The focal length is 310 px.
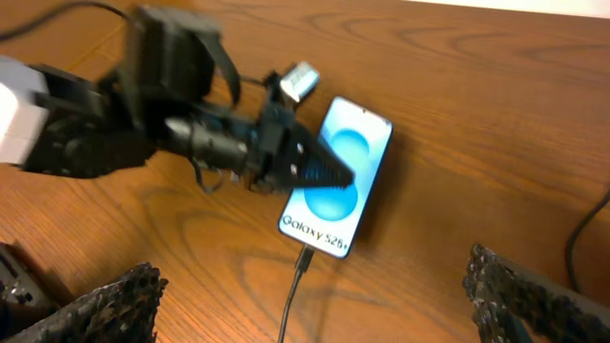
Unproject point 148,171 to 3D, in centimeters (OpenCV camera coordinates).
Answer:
(-25.0, 0.1, 50.0)

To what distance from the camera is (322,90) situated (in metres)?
0.510

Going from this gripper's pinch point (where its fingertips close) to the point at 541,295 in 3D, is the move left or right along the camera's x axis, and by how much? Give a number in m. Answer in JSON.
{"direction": "right", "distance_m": 0.054}

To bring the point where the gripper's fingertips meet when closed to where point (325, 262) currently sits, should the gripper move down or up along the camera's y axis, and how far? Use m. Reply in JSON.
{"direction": "down", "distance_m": 0.072}

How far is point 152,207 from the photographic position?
459 millimetres

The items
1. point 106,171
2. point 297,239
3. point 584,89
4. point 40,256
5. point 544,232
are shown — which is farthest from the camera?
point 40,256

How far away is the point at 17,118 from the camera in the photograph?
186mm

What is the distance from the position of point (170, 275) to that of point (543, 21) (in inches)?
26.40

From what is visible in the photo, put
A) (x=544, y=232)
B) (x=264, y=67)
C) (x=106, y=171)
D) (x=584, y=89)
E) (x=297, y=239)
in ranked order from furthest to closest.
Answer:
(x=264, y=67)
(x=584, y=89)
(x=544, y=232)
(x=297, y=239)
(x=106, y=171)

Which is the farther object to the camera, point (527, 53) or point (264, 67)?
point (264, 67)

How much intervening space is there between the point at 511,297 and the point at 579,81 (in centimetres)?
49.2

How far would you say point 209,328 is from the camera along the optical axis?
347mm

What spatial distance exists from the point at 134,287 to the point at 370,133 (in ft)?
0.853

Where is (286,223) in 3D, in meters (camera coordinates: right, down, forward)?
(-0.015, 0.051, 0.295)

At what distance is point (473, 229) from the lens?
1.117 ft

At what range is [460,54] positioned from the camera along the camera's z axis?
0.487m

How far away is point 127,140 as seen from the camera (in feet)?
0.790

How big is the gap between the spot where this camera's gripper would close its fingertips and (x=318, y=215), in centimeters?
20.4

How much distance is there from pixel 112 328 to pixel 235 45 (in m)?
0.646

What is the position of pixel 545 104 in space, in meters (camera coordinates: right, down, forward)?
(0.323, -0.087, 0.405)

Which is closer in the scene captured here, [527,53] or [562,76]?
[562,76]

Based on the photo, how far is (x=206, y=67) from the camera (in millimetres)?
251

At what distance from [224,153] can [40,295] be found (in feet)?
1.084

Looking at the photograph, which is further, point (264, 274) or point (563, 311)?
point (264, 274)

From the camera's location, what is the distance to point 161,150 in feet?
0.910

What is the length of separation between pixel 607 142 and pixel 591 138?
0.049 ft

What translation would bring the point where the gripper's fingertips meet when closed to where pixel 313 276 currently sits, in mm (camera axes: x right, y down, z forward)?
(13, 86, 256)
